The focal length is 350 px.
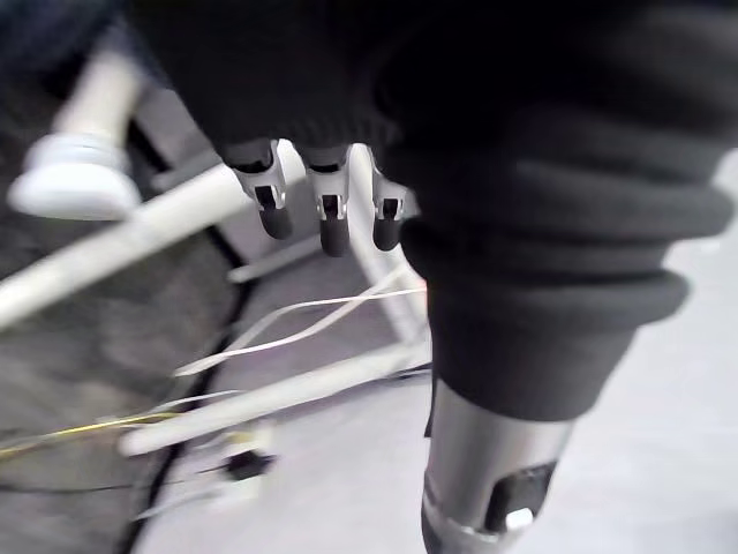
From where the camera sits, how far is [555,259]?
0.063 m

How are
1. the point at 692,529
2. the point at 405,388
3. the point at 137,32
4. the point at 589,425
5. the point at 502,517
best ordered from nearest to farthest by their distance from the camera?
the point at 137,32 → the point at 502,517 → the point at 692,529 → the point at 589,425 → the point at 405,388

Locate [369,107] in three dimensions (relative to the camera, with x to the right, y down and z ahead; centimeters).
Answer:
(-0.2, -3.7, 7.1)

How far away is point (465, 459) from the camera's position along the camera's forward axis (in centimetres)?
11.0

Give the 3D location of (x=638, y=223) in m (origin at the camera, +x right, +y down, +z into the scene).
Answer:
(0.045, -0.011, 0.061)

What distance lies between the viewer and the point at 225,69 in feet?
0.211

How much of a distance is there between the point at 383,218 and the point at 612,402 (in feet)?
1.558

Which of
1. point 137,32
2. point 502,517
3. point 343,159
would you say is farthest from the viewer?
point 343,159

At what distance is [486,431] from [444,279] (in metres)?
0.052

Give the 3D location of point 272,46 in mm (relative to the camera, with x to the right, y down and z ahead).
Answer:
(-19, -44, 63)

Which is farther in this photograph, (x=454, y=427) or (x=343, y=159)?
(x=343, y=159)

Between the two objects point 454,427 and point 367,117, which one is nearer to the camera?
point 367,117

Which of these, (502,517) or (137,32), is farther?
(502,517)

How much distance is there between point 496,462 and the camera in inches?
4.11

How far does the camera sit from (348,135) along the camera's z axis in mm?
80

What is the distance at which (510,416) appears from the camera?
8.9 centimetres

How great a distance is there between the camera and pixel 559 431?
96 mm

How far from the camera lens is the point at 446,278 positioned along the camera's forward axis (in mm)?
74

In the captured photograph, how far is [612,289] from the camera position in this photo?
2.53 inches

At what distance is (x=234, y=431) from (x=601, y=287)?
0.843m

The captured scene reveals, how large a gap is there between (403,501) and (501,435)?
0.494 m

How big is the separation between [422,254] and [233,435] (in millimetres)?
811

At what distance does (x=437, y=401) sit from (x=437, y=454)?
23mm
